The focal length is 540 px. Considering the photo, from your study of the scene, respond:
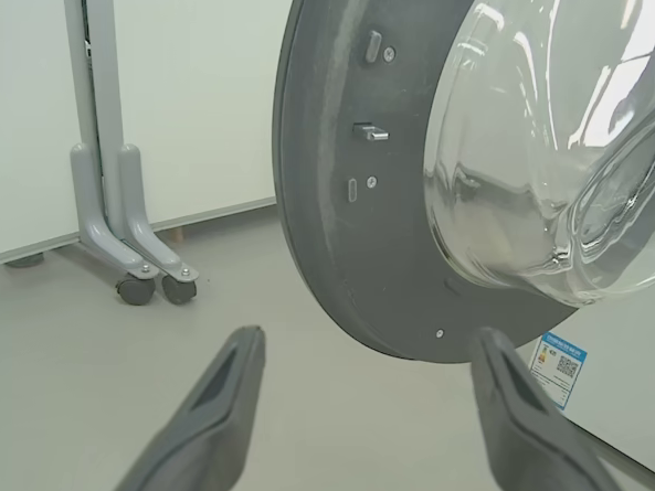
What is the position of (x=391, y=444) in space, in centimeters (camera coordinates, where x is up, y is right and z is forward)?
(-26.5, 8.6, 70.8)

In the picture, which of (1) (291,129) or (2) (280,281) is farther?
(2) (280,281)

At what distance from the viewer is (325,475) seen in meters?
0.66

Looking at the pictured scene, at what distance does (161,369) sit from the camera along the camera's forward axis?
0.82 meters

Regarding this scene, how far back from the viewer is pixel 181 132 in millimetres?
1066

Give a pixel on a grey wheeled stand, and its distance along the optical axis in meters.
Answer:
(124,233), 1.082 meters

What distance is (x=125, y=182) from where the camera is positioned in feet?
3.39

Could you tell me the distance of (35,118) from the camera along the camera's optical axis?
36.35 inches

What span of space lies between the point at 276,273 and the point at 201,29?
18.45 inches

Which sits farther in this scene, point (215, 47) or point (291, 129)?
point (215, 47)

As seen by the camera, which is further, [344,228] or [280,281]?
[280,281]

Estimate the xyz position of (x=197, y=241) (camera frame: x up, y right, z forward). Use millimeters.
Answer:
(8, -280, 1200)

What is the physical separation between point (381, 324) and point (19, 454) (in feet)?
1.74

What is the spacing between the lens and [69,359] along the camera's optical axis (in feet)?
2.76

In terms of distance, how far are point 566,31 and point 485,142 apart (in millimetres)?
76

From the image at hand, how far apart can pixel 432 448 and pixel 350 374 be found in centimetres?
17.7

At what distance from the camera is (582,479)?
67 mm

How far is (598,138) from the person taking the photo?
0.32 meters
